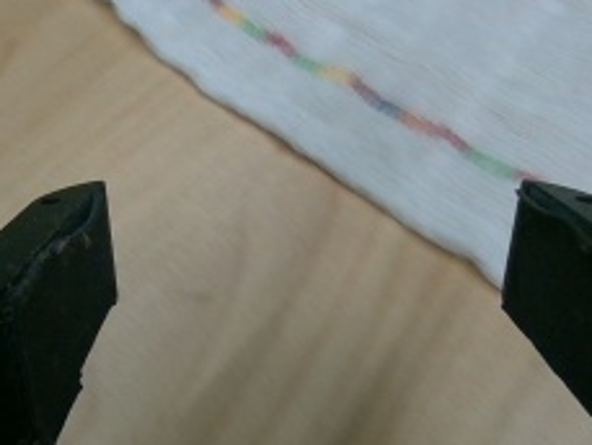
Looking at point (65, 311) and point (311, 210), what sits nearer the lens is point (65, 311).
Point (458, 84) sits 18 cm from the camera.
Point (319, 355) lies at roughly 13 cm from the camera.
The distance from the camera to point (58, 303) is 8 cm.
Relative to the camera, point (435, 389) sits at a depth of 13 cm.
